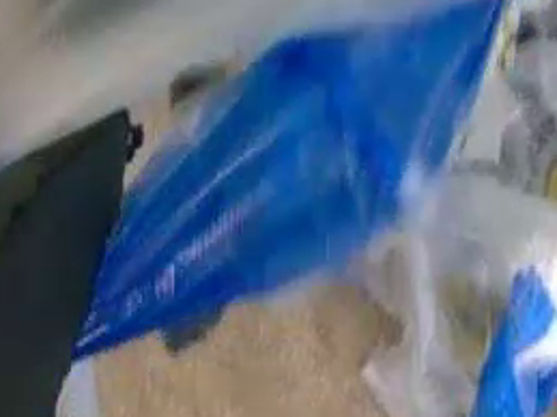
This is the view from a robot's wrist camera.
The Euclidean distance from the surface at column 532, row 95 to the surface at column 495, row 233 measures 196 mm.
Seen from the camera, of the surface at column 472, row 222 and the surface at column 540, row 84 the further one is the surface at column 540, row 84.
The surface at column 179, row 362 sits 505 mm from the camera.
